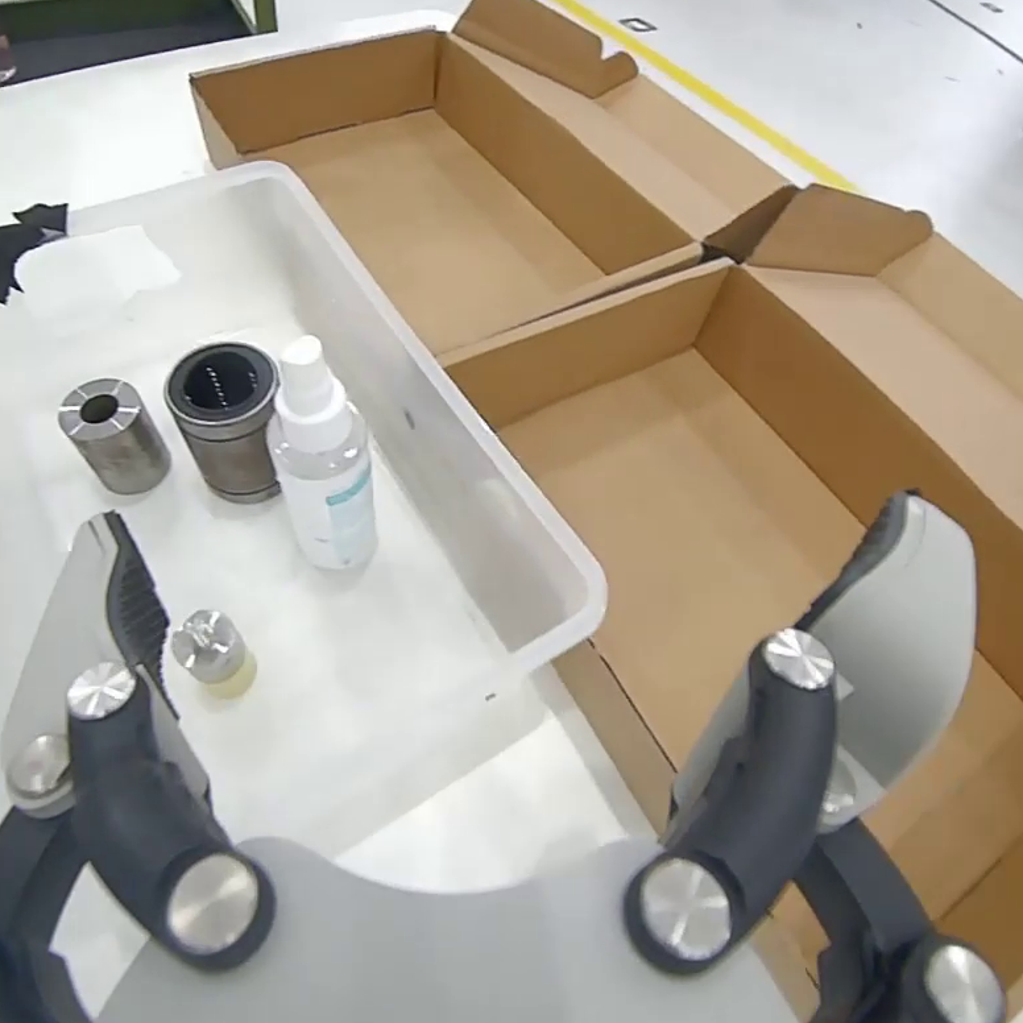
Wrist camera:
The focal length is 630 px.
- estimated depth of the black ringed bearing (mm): 279
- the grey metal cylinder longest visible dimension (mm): 61
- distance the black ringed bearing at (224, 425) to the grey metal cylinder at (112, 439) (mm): 63
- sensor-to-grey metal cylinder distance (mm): 296
